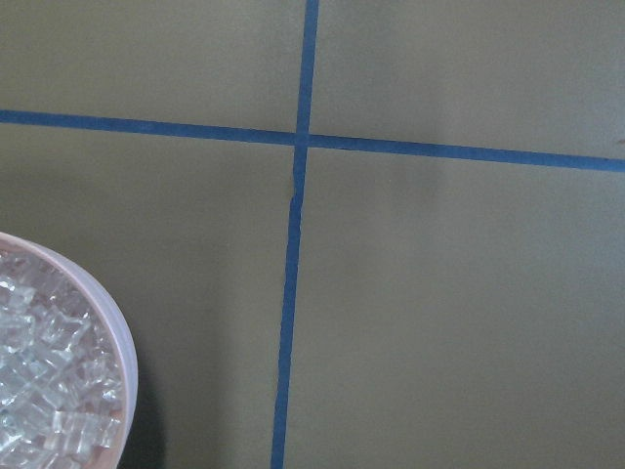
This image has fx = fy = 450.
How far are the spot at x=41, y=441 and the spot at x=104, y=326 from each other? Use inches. 4.2 inches
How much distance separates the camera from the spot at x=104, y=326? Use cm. 25.8 centimeters
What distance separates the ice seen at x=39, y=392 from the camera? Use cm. 29.3 centimeters
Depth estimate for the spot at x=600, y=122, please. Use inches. 14.4 inches
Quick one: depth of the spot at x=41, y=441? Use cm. 29.4 centimeters
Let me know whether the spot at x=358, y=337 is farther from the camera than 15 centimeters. yes
